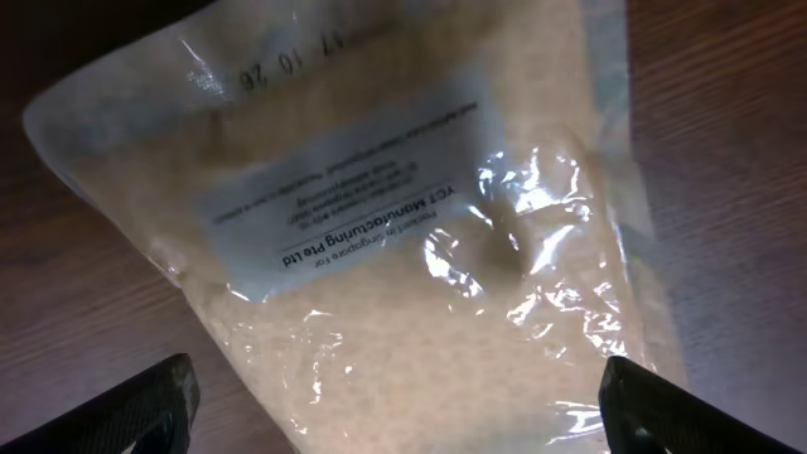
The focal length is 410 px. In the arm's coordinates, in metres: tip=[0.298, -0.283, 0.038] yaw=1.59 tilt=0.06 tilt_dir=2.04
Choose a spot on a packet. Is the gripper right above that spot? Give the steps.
Packet: pixel (351, 158)
Where the gripper would land: (395, 309)
Error right in the image ~ -0.011 m
Error up in the image ~ 0.045 m
Image right, in the arm's axes = (cos(yaw), sin(yaw)) = (cos(1.59), sin(1.59)) = (-0.019, 1.000)
Image up, in the arm's axes = (-sin(yaw), cos(yaw)) = (-1.000, -0.019)
Move = error right * image right + error up * image up = -0.011 * (-0.019, 1.000) + 0.045 * (-1.000, -0.019) = (-0.045, -0.012) m
Target = tip + move = (0.298, -0.283) + (-0.045, -0.012) = (0.253, -0.295) m
Length of the move = sqrt((-0.045)**2 + (-0.012)**2) = 0.047 m
Lined up (within 0.02 m)? 0.047 >= 0.02, so no
